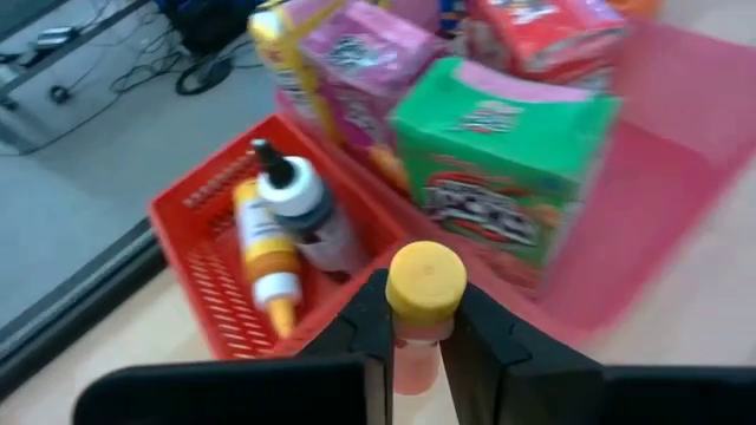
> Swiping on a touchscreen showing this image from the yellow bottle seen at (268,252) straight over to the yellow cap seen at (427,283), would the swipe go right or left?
Right
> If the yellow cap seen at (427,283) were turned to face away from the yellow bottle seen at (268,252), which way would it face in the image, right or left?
Right
